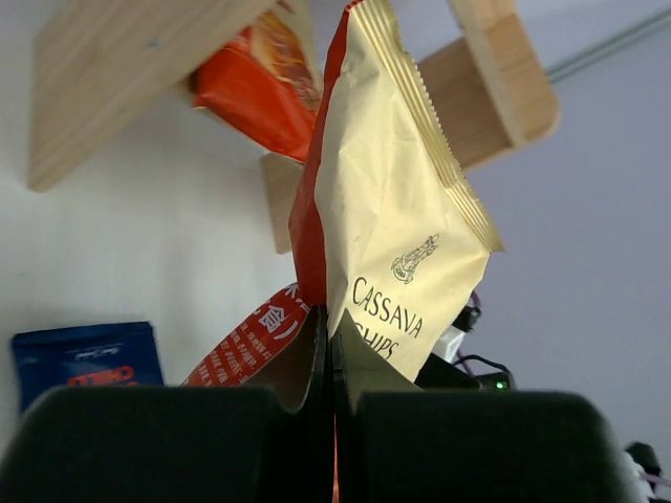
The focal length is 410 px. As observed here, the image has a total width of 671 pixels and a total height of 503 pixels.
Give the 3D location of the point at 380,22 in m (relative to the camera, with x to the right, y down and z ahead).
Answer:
(0.014, -0.077, 0.133)

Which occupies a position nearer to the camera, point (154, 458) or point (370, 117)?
point (154, 458)

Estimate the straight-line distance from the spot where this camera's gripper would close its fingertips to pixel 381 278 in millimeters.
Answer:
22

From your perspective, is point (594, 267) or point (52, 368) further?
point (594, 267)

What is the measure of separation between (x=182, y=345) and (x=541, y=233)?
0.748 m

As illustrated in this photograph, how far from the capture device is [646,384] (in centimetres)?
74.3

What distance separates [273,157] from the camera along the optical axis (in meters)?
0.764

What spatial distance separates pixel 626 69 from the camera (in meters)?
0.820

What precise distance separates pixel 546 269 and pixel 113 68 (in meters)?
0.836

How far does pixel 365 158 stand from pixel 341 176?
12mm

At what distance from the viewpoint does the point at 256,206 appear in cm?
72.1

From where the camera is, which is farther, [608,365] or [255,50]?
[608,365]

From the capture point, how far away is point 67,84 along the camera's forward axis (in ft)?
1.297

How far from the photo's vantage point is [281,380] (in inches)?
2.98

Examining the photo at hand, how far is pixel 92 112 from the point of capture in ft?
1.186

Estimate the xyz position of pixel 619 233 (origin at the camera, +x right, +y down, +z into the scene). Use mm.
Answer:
(554, -44, 795)

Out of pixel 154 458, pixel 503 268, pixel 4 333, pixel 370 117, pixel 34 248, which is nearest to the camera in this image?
pixel 154 458

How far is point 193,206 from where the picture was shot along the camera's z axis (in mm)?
592

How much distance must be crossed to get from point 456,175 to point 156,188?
47.5 centimetres

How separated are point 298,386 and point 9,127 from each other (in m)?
0.493

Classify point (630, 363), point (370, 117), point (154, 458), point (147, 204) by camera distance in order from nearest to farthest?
point (154, 458)
point (370, 117)
point (147, 204)
point (630, 363)

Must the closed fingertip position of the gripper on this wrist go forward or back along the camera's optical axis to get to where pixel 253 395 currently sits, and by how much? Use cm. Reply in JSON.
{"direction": "back", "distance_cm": 11.5}

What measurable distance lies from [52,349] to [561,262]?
871mm

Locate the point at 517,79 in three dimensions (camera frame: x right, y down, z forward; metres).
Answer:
(0.246, -0.241, 0.552)

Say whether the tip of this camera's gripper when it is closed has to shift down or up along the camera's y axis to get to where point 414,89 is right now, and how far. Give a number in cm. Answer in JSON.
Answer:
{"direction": "up", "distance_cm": 7.9}

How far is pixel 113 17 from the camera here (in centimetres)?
36.3

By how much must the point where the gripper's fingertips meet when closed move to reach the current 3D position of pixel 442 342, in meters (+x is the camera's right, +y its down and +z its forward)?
(0.096, 0.058, 0.213)
